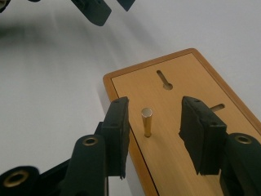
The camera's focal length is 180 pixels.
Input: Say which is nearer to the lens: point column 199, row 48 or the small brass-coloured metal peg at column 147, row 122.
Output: small brass-coloured metal peg at column 147, row 122
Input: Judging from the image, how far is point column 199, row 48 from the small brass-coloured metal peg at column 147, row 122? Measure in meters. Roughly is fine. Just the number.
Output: 0.16
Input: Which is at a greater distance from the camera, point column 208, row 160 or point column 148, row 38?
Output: point column 148, row 38
